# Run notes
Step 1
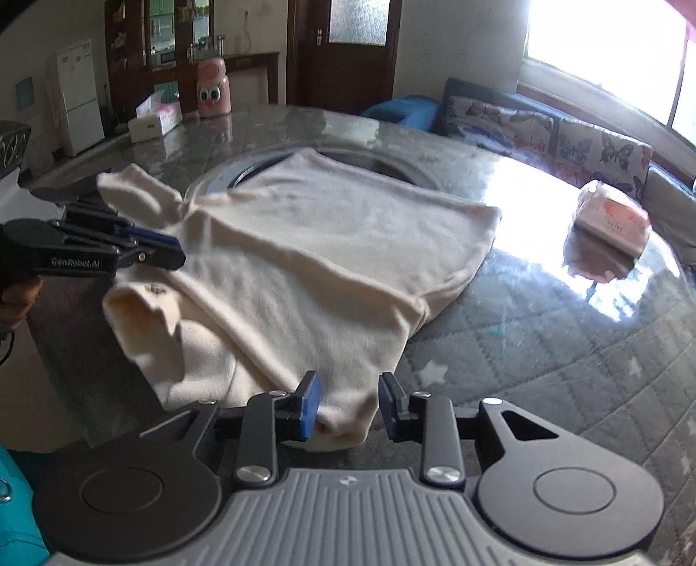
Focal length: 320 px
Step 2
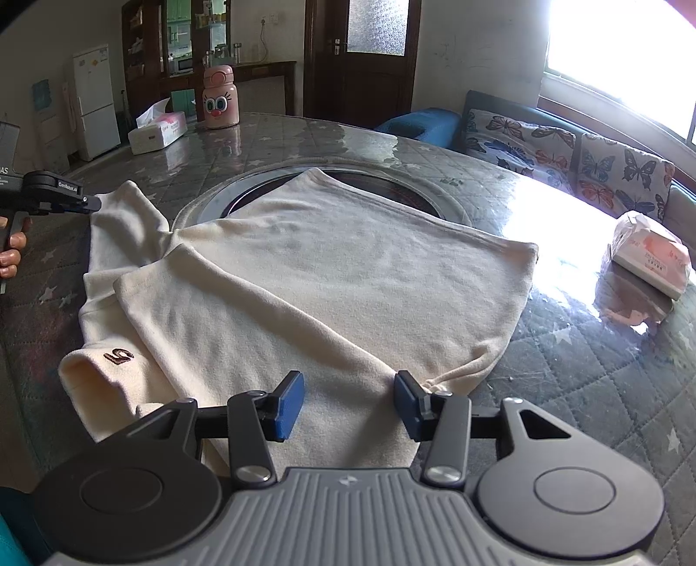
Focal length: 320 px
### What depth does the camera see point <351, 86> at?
204.5 centimeters

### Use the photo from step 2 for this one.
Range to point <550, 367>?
19.2 centimeters

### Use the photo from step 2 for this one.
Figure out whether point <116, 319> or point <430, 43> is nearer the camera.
point <116, 319>

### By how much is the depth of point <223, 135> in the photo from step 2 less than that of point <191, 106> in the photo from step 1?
182.1 centimeters

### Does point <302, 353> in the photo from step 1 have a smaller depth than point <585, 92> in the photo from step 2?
yes

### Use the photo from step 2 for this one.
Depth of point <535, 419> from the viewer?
7.4 centimeters

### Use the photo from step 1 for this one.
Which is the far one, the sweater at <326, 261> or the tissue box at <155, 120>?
the tissue box

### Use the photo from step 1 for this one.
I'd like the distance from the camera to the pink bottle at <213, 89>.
59.2 centimeters

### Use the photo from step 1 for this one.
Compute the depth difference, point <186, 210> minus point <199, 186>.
-7.8 centimeters

